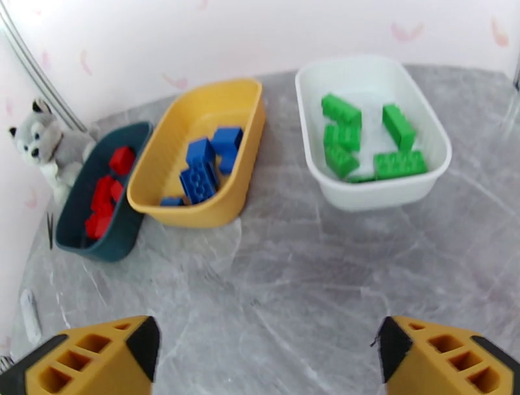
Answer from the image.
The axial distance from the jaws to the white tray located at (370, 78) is 36.8 centimeters.
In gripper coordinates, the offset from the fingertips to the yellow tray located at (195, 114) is 12.7 centimeters to the left, 0.9 centimeters up and 41.3 centimeters forward.
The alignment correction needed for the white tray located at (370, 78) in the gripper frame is 16.2 centimeters to the right and 8.0 centimeters up.
